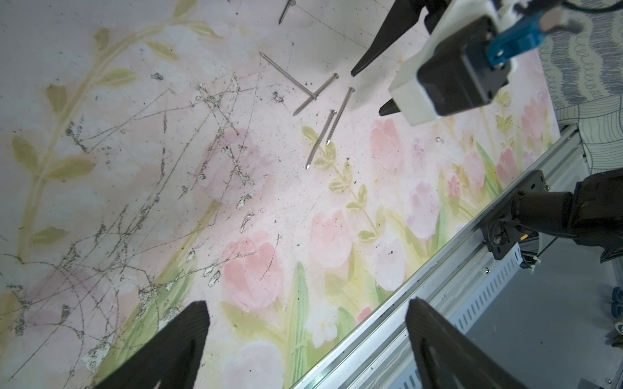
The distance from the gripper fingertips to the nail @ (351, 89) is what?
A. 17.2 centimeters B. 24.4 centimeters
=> B
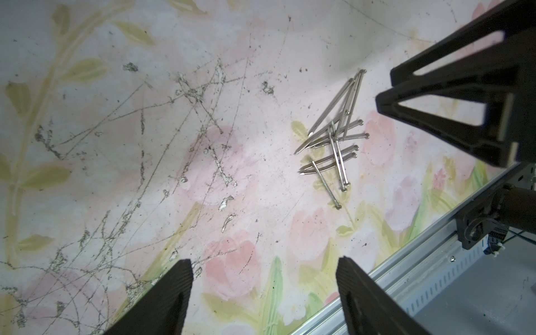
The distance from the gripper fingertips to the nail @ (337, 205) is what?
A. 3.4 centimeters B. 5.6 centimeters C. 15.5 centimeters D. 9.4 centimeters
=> C
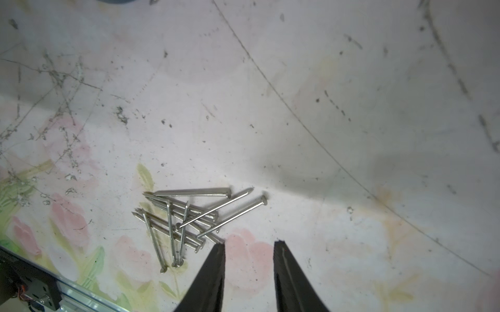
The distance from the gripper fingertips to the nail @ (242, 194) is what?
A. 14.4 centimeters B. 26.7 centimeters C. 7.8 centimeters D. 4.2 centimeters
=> D
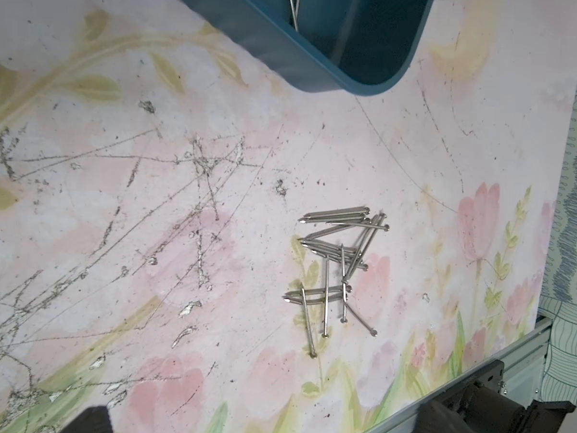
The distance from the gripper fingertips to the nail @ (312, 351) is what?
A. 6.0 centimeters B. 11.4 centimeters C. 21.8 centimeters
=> C
